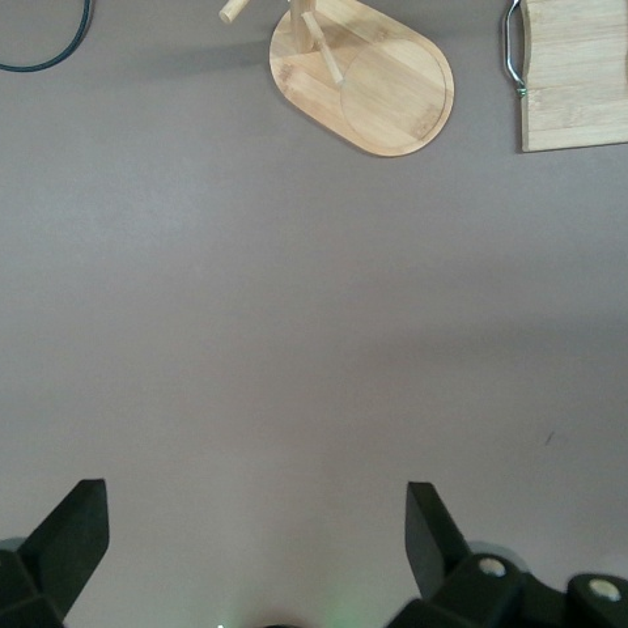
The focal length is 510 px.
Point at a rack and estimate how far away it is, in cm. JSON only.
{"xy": [369, 71], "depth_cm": 57.0}
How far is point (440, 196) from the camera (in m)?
0.601
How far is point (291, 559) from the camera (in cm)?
68.9
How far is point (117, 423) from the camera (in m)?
0.663
